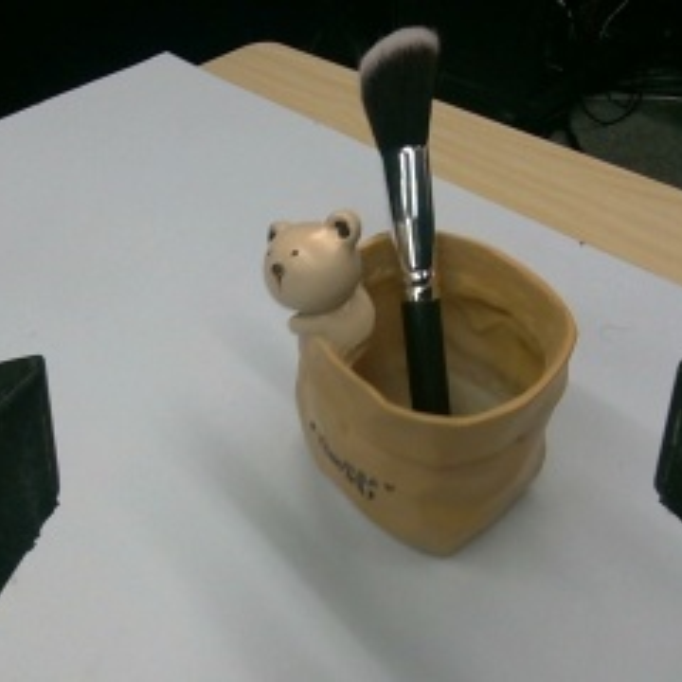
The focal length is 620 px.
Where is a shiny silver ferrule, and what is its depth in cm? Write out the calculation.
Pixel: (407, 166)
Endpoints: (404, 149), (423, 299)
Span in the image = √((423 − 404)² + (299 − 149)²) = 151 px
Real span ≈ 4.4 cm
Distance = focal length × real span ÷ span in the image = 620 × 4.4 ÷ 151 = 18.1 cm
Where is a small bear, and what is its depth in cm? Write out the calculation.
Pixel: (311, 262)
Endpoints: (307, 222), (326, 337)
Span in the image = √((326 − 307)² + (337 − 222)²) = 117 px
Real span ≈ 3.1 cm
Distance = focal length × real span ÷ span in the image = 620 × 3.1 ÷ 117 = 16.4 cm
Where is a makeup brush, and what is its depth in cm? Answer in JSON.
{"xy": [399, 49], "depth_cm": 16.2}
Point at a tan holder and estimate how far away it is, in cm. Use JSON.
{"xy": [433, 473], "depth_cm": 16.4}
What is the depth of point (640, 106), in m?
1.648
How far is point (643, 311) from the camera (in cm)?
26.6
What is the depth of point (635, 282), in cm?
27.8
